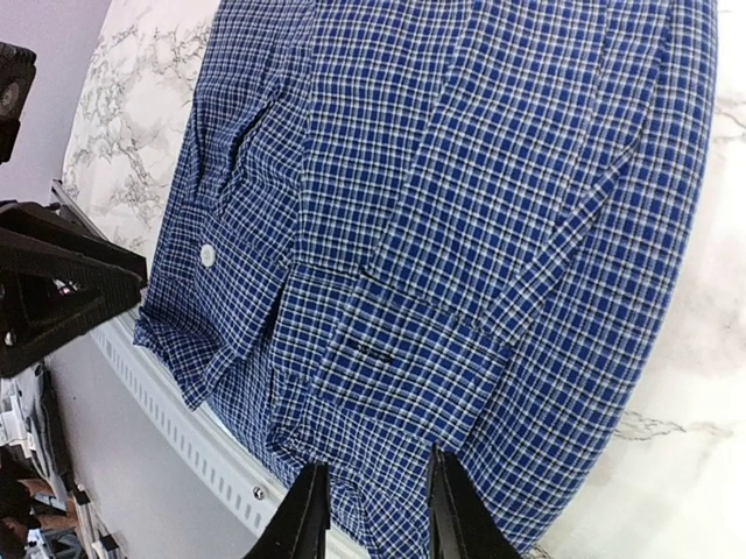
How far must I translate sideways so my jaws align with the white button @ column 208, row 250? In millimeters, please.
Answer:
left: 88 mm
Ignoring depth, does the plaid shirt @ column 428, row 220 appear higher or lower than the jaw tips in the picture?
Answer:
higher
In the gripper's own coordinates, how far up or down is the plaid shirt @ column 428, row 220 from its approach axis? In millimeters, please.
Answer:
up: 41 mm
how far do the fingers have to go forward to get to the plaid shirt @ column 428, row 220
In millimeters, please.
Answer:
approx. 84 mm
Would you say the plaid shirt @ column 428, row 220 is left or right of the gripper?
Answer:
right
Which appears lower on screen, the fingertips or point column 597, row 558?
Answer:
point column 597, row 558
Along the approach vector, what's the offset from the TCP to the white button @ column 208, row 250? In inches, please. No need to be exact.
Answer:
approx. 5 in
